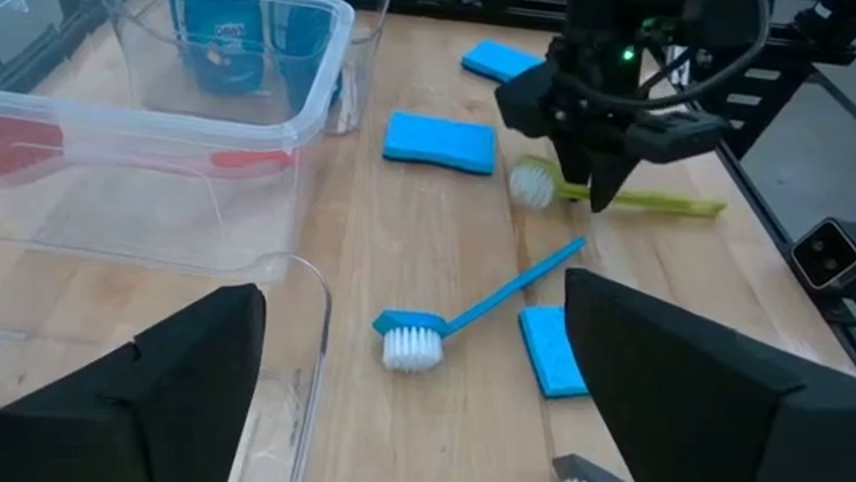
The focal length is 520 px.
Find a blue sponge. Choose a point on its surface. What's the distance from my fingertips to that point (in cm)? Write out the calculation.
Where the fingertips would meet: pixel (409, 290), depth ≈ 11.0 cm
Blue sponge: pixel (455, 144), depth ≈ 49.5 cm
Forward = object depth - fingertip depth = 49.5 - 11.0 = 38.5 cm
Right of the fingertips ≈ 8.0 cm
Down from the fingertips ≈ -7.1 cm
Straight-line distance = √(forward² + right² + down²) = √(38.5² + 8.0² + (-7.1)²) = 40.0 cm
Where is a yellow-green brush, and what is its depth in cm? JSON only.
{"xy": [540, 184], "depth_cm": 44.5}
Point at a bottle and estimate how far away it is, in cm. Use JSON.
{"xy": [223, 16], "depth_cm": 43.2}
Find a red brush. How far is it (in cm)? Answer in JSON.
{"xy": [16, 151], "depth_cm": 31.5}
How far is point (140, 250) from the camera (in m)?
0.384
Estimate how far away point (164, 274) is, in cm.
38.1
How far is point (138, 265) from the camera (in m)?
0.385
